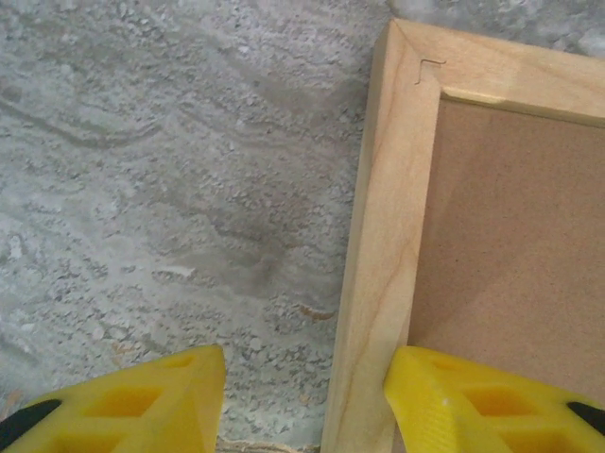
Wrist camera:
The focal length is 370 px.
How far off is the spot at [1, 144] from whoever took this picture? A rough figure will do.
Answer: 4 in
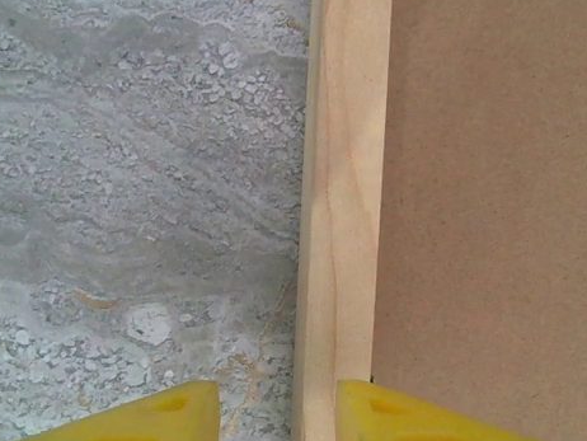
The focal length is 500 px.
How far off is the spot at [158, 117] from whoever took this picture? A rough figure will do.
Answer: 5 in
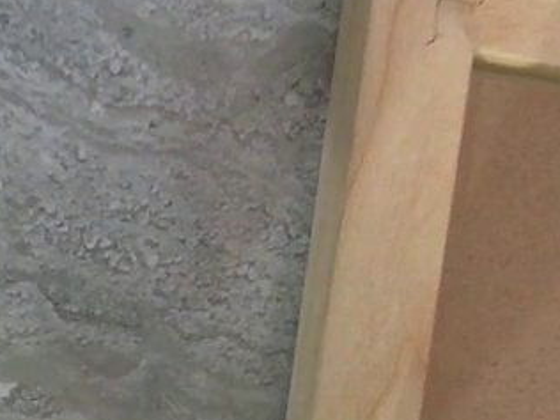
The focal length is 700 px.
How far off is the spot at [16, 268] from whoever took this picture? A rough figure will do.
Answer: 4 in
